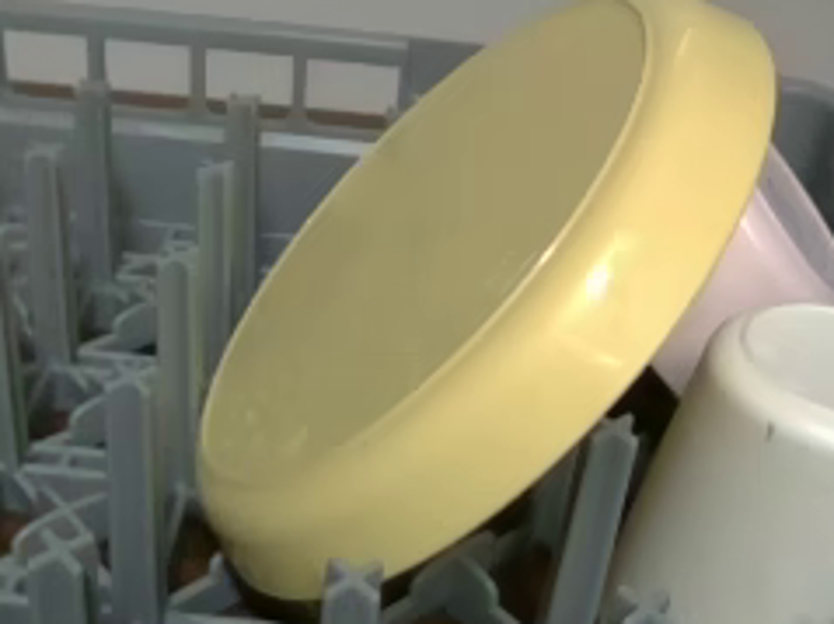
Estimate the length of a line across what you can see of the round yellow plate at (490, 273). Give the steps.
Actual size ≈ 16.1 cm
Edges: (235, 559), (726, 15)
Size in pixels = √((726 - 235)² + (559 - 15)²) = 733 px
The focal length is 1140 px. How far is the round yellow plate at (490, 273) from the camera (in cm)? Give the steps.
Distance from the camera = focal length × actual size / size in pixels = 1140 × 16.1 / 733 = 25.0 cm
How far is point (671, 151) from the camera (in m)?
0.216
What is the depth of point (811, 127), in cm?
42.0
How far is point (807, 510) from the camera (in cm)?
23.2
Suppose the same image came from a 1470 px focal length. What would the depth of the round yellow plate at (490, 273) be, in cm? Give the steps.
Distance from the camera = focal length × actual size / size in pixels = 1470 × 16.1 / 733 = 32.3 cm
